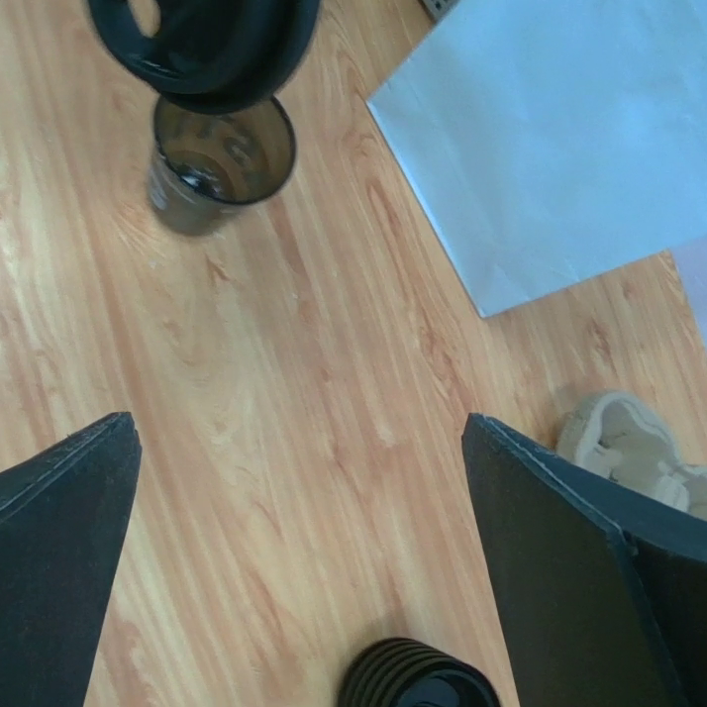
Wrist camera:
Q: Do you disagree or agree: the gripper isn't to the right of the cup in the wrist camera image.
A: disagree
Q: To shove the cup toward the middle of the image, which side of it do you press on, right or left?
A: left
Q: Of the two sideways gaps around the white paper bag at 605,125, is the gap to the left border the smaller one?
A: no
